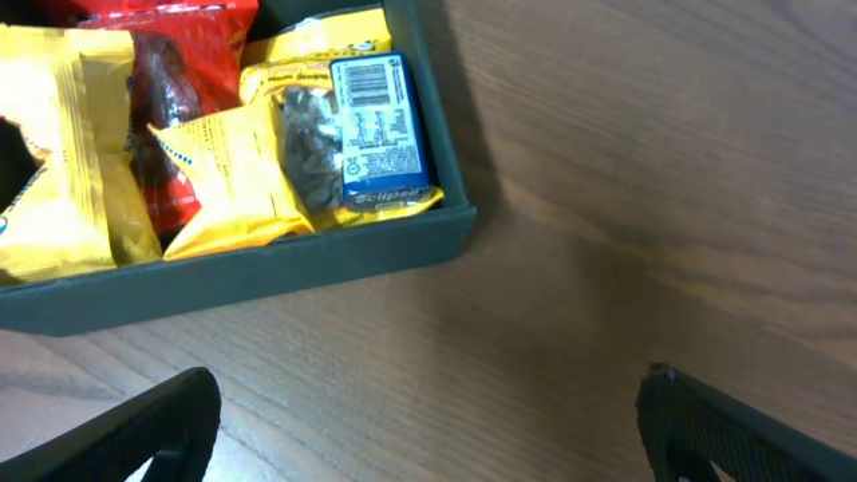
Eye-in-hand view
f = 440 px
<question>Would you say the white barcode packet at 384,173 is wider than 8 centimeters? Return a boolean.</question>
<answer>False</answer>
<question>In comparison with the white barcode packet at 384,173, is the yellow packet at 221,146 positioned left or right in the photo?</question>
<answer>left</answer>
